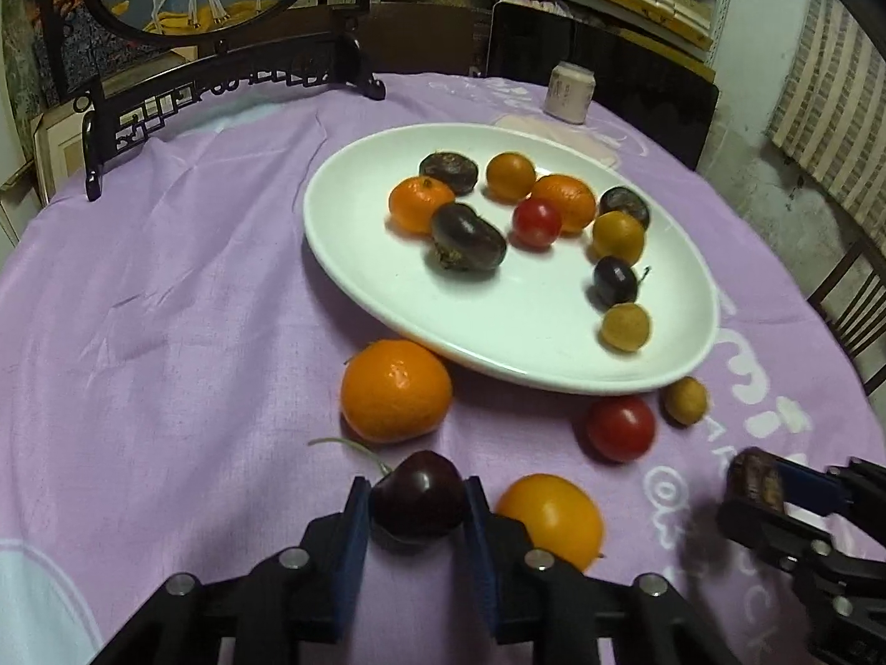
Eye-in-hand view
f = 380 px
Which of the longan or the dark red cherry near 418,502 leaves more empty space between itself and the top of the image?
the dark red cherry
Does a band rising from the image's bottom edge touch the longan before it touches the dark red cherry near 418,502?
no
In the camera's view, which way would the mandarin near 396,392 need to slide to line up with the longan: left or right?
right
From the camera's view, the space between the dark red cherry near 418,502 and the longan lies on which side of the dark red cherry near 418,502, left or right?
right
Does the red tomato near 620,428 come before or after the image centre in a left-to-right scan?
after
If the image were spun a whole turn in its own plane, would the oval orange fruit near 551,521 lie to the left or right of the dark red cherry near 418,502?
right
